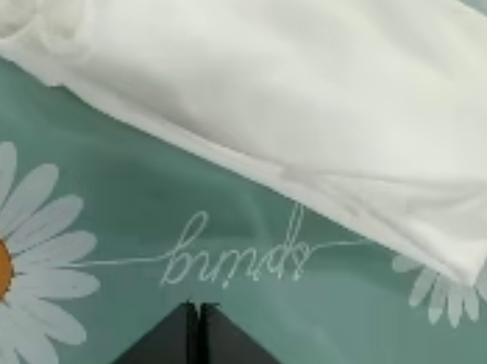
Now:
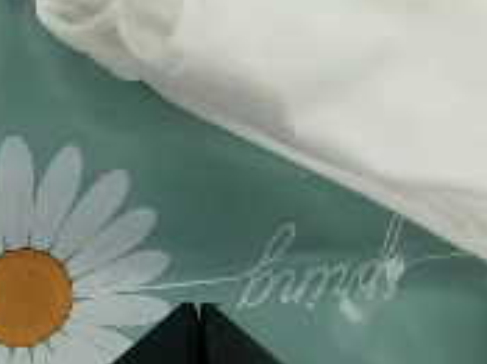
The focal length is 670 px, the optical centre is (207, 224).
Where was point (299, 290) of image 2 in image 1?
[214, 270]
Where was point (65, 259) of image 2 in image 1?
[4, 238]
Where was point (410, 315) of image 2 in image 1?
[318, 294]
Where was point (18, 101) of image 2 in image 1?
out of view
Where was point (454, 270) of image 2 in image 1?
[355, 255]
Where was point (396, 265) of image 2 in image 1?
[301, 250]
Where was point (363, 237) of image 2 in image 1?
[269, 224]
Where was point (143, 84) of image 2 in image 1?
[65, 90]
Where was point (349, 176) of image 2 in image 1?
[252, 171]
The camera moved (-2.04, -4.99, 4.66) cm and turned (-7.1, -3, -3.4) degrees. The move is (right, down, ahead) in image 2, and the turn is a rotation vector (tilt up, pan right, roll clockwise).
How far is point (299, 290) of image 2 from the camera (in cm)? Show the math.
In image 1: (214, 270)
Lens distortion: small
Without the rotation = (214, 270) rotated by (7.1, 3, 3.4) degrees = (249, 188)
Parallax in y = 188 − 290 = -102 px
Pixels from centre = 188 − 224 = -36 px
Depth = (focal length × move down − pixels from centre × move ahead) ÷ parallax = (670 × (-4.99) − (-36) × 4.66) ÷ (-102) = (-3343.3 − (-167.76)) ÷ (-102) = -3175.54 ÷ (-102) = 31.1 cm
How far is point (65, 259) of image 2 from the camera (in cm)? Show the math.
In image 1: (4, 238)
Lens distortion: small
Without the rotation = (4, 238) rotated by (7.1, 3, 3.4) degrees = (43, 144)
Parallax in y = 144 − 259 = -115 px
Pixels from centre = 144 − 224 = -80 px
Depth = (focal length × move down − pixels from centre × move ahead) ÷ parallax = (670 × (-4.99) − (-80) × 4.66) ÷ (-115) = (-3343.3 − (-372.8)) ÷ (-115) = -2970.5 ÷ (-115) = 25.8 cm
